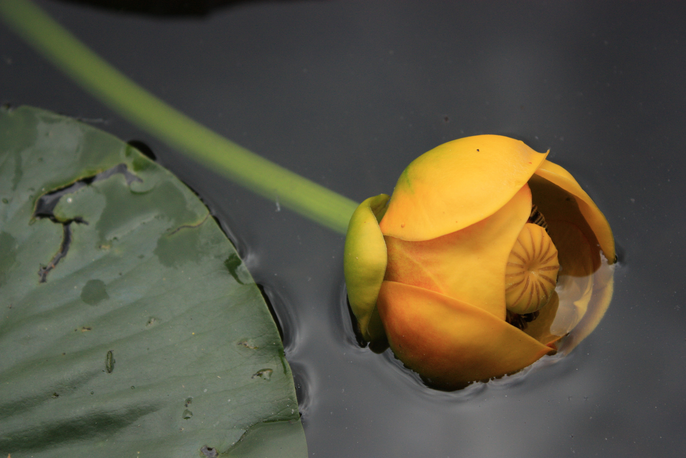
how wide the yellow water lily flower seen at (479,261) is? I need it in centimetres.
5 cm
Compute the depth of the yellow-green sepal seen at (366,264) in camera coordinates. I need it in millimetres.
103 mm
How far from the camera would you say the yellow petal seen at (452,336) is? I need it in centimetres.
10 cm
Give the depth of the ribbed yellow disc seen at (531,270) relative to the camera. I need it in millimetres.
105 mm
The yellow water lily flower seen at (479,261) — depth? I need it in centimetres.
10 cm
